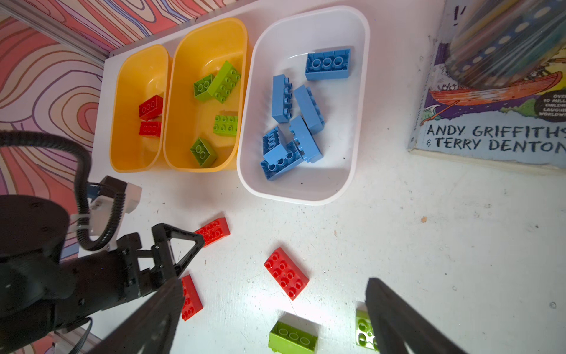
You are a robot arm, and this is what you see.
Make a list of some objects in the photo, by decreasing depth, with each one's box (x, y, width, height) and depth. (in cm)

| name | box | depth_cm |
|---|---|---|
| yellow plastic bin | [110, 45, 61, 128] | 47.3 |
| red toy brick | [139, 95, 24, 26] | 45.4 |
| red toy brick | [139, 121, 22, 16] | 44.3 |
| green toy brick | [194, 74, 21, 28] | 40.1 |
| yellow plastic bin | [164, 18, 85, 154] | 39.8 |
| green toy brick | [190, 137, 27, 31] | 37.8 |
| green toy brick | [207, 61, 34, 42] | 36.4 |
| green toy brick | [213, 115, 25, 22] | 36.1 |
| blue toy brick | [272, 74, 20, 49] | 30.9 |
| blue toy brick | [261, 141, 43, 40] | 30.7 |
| blue toy brick | [305, 49, 45, 32] | 29.9 |
| red toy brick | [264, 248, 45, 52] | 28.7 |
| blue toy brick | [294, 85, 31, 50] | 28.5 |
| blue toy brick | [289, 115, 34, 48] | 28.5 |
| blue toy brick | [263, 127, 25, 38] | 27.9 |
| green toy brick | [356, 310, 23, 41] | 24.2 |

